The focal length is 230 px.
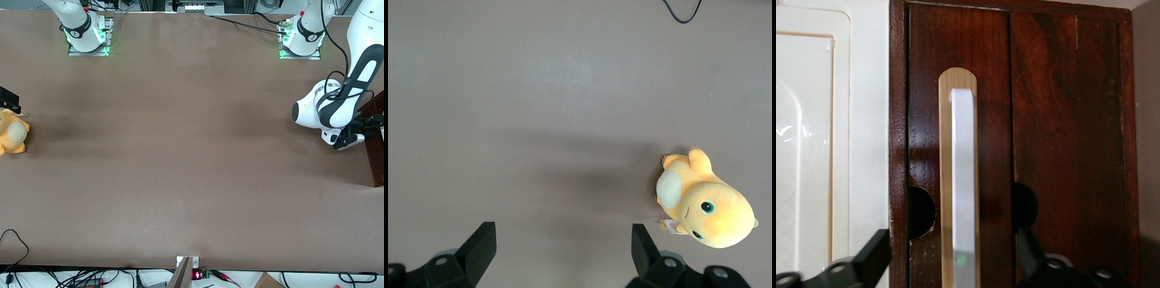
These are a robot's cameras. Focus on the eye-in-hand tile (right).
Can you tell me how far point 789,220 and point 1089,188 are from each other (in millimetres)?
228

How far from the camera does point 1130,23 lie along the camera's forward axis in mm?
196

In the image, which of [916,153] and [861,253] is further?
[916,153]

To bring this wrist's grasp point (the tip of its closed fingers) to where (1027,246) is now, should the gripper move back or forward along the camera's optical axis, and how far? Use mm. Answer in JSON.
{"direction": "back", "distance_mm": 39}

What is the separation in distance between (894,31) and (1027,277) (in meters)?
0.185

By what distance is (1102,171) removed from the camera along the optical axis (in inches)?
7.51

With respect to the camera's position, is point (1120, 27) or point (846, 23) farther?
point (1120, 27)

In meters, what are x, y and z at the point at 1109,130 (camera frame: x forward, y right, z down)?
(0.192, 0.116, -0.014)

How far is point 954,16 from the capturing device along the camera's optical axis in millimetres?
177

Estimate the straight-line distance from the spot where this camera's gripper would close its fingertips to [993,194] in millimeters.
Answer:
38

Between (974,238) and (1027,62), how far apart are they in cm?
13.7

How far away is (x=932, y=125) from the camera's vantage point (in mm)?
176

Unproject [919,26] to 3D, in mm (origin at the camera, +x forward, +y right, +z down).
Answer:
(174, -38, -91)

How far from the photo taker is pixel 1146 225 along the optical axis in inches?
7.33

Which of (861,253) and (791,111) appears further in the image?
(791,111)

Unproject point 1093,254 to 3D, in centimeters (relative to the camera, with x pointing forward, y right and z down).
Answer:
(19.0, 10.2, 8.8)

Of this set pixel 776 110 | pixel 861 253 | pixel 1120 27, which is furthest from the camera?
pixel 1120 27

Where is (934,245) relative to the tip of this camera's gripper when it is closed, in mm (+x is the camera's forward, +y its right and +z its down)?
(12, -14, 22)

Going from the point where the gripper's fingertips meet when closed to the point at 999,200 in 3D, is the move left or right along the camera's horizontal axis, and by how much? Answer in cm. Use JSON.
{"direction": "right", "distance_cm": 3.5}

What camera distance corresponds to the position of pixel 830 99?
0.169 m

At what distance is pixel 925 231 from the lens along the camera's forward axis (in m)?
0.177

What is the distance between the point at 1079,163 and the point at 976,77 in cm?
10.8

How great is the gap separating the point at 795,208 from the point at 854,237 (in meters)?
0.046

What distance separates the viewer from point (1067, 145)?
187mm

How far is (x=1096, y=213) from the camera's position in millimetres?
190

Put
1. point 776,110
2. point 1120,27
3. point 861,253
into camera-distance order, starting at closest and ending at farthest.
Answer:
point 861,253 → point 776,110 → point 1120,27
